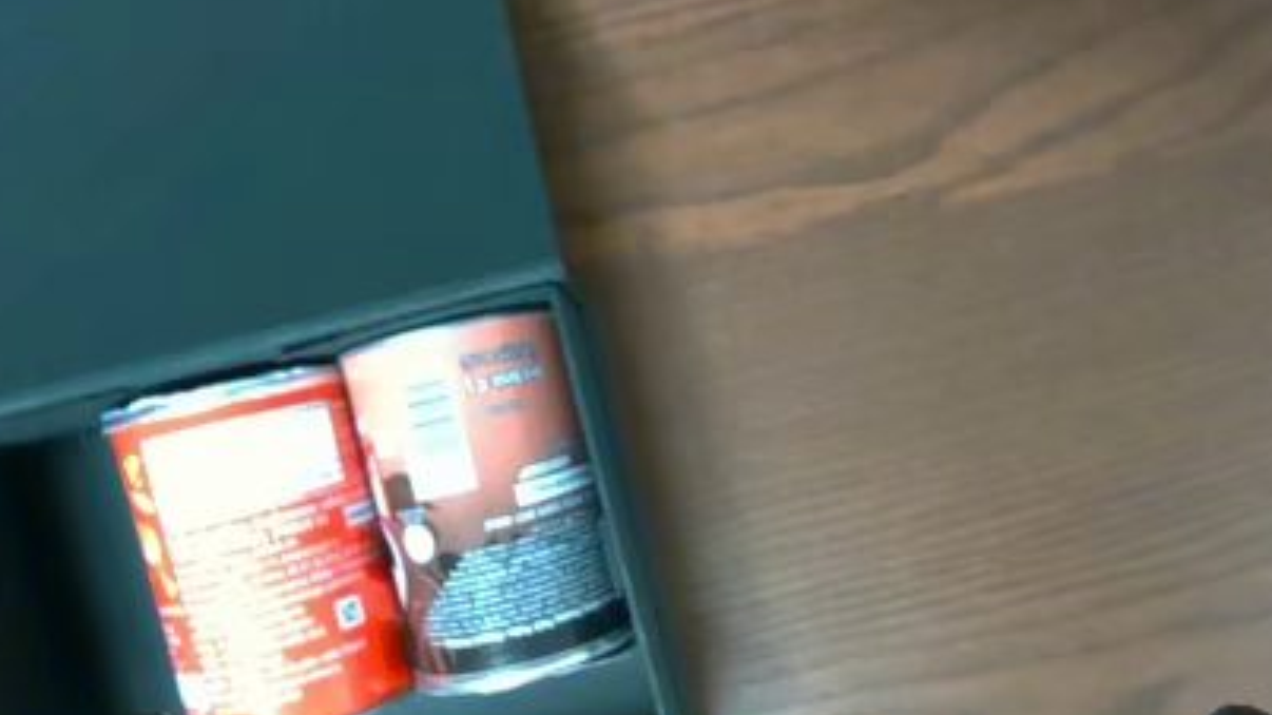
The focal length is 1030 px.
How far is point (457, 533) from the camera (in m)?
0.281
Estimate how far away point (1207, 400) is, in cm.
35.7
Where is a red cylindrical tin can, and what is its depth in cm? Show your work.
Pixel: (248, 485)
Endpoints: (154, 590), (378, 531)
Size in pixels = sqrt((378 - 154)^2 + (590 - 531)^2) = 232 px
Real size ≈ 6.2 cm
Distance = focal length * real size / size in pixels = 1030 * 6.2 / 232 = 27.5 cm
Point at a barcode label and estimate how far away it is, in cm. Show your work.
Pixel: (438, 435)
Endpoints: (422, 381), (447, 495)
Size in pixels = sqrt((447 - 422)^2 + (495 - 381)^2) = 117 px
Real size ≈ 3.2 cm
Distance = focal length * real size / size in pixels = 1030 * 3.2 / 117 = 28.2 cm
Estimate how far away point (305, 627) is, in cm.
28.4
